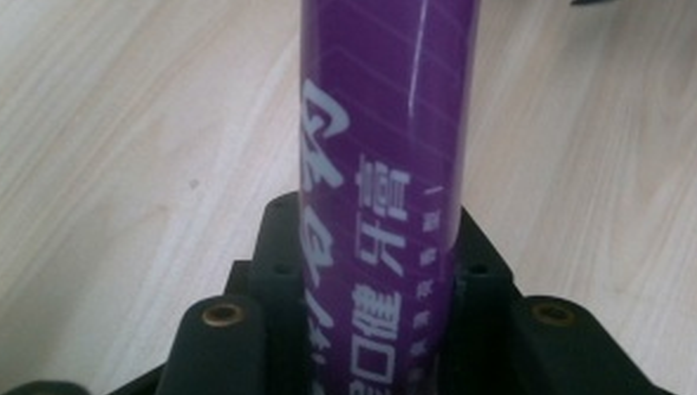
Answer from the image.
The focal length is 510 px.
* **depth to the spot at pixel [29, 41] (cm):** 20.5
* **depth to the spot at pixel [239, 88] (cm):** 21.0
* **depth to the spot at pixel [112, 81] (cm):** 20.4
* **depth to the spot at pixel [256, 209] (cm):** 19.5
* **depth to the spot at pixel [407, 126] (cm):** 6.5
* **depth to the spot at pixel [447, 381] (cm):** 8.2
